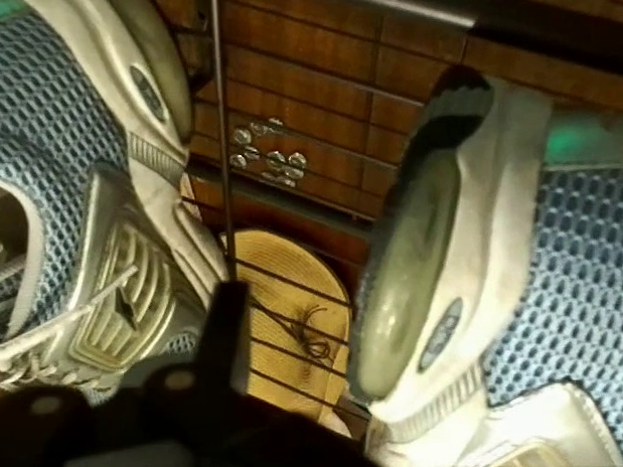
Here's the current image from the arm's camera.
Input: How far away from the viewer does pixel x=567, y=364 sit? [millimeters]
Output: 190 millimeters
Input: What depth would a depth sensor at the camera report for the tipped trainer at x=594, y=267? [millimeters]
Output: 178 millimeters
Input: How far off is the matching upright shoe at x=10, y=96 from whoever took this picture? [millimeters]
Output: 230 millimeters
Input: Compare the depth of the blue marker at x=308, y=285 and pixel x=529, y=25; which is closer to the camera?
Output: Blue marker not found
